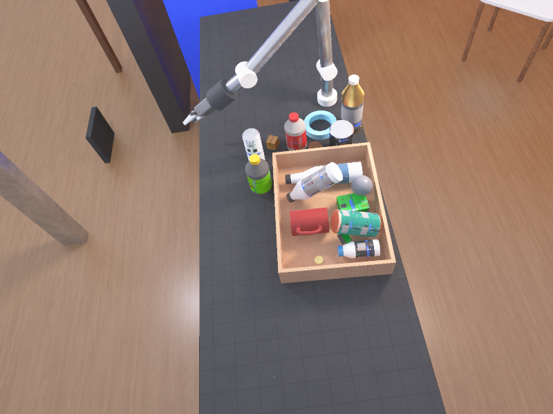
Prompt: Kindly provide the distance between the point at column 343, row 246 and the box @ column 352, row 203. Measure in centimeters.
Response: Between the point at column 343, row 246 and the box @ column 352, row 203, the distance is 13.9 centimeters.

Prompt: I need to know: is the bottle @ column 258, row 176 nearer the camera than the point at column 306, row 96 is? Answer yes or no.
Response: yes

Prompt: Compared with the point at column 343, row 246, is the point at column 333, row 121 farther from the camera? Answer yes or no.
Response: yes

